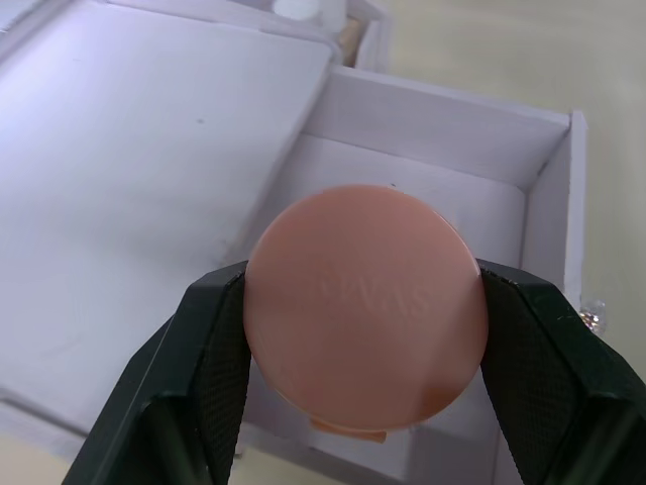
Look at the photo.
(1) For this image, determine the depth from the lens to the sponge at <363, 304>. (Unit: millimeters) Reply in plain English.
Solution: The sponge at <363, 304> lies at roughly 80 mm from the camera.
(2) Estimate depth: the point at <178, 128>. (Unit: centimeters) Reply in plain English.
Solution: The camera sees the point at <178, 128> at a depth of 13.4 cm.
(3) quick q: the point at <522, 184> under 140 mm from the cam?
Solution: No.
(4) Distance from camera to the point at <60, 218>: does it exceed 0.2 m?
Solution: No.
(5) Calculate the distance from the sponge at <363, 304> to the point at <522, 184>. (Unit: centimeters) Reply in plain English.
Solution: The sponge at <363, 304> and the point at <522, 184> sit about 12.9 cm from each other.
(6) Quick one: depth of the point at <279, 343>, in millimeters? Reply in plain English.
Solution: The distance from the camera to the point at <279, 343> is 79 mm.
